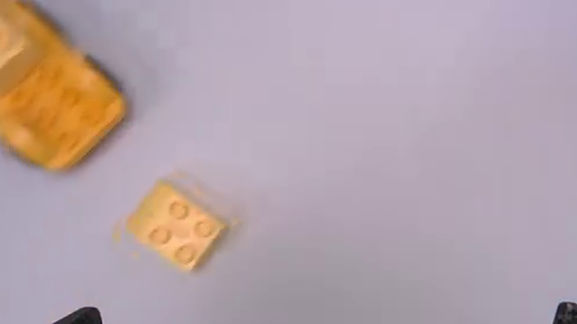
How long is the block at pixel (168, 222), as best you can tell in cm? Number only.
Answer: 4.3
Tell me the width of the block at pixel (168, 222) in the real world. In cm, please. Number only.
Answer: 3.0
